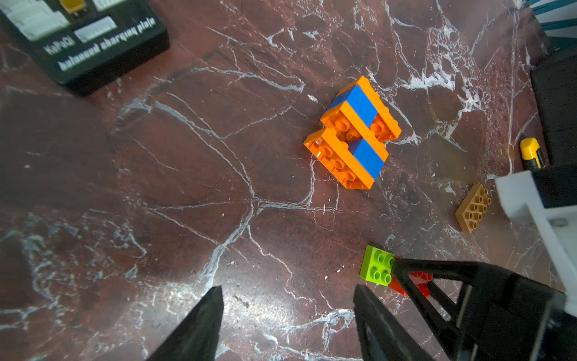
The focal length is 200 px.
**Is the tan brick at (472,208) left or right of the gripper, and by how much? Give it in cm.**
right 25

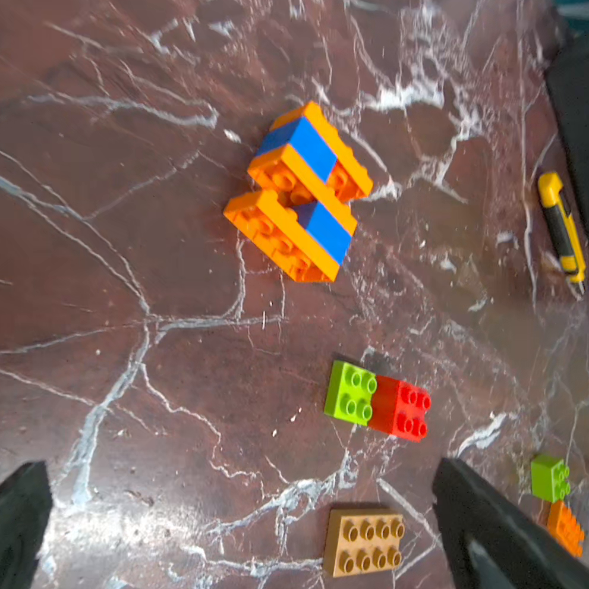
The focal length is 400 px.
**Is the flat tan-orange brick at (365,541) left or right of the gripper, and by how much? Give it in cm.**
right 8

